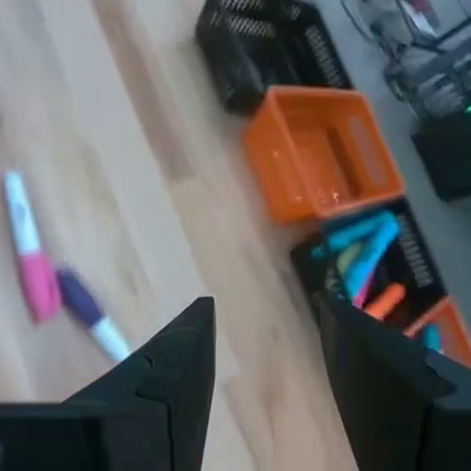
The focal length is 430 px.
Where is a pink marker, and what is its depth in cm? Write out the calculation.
Pixel: (41, 292)
Edge pixels: (11, 172), (48, 318)
Size in the image = √((48 - 11)² + (318 - 172)²) = 151 px
True size ≈ 8.8 cm
Distance = focal length × true size / size in the image = 430 × 8.8 / 151 = 25.1 cm
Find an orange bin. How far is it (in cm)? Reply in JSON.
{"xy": [314, 145], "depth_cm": 44.8}
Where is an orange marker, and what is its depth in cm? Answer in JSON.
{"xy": [385, 305], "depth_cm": 39.8}
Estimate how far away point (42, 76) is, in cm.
28.7
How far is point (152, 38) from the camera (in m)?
0.36
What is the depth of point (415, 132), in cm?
264.4
